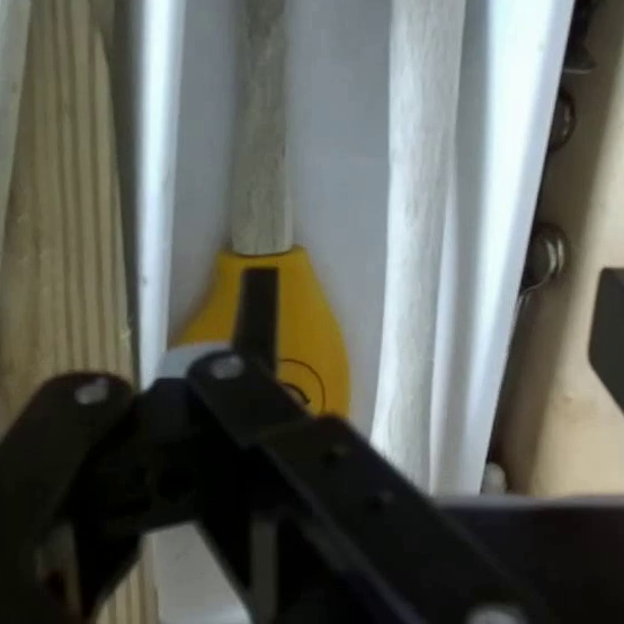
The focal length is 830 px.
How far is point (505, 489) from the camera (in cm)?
26.6
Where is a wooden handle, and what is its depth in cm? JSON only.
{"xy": [418, 276], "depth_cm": 21.3}
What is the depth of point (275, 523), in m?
0.098
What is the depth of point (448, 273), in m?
0.234
